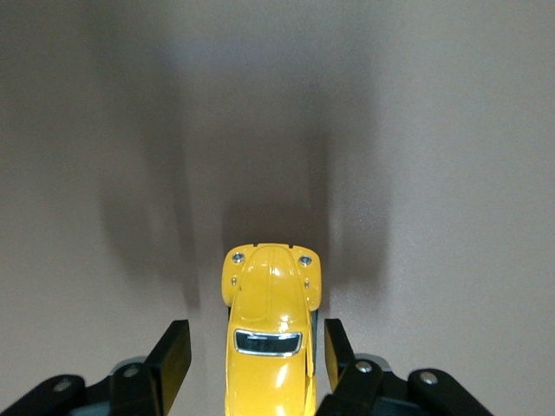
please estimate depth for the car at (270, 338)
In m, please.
0.127 m
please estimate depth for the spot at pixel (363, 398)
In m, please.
0.091 m
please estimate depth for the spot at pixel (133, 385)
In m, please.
0.104 m
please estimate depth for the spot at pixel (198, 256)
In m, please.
0.171 m
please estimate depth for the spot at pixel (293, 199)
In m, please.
0.163 m
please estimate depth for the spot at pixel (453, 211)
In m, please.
0.158 m
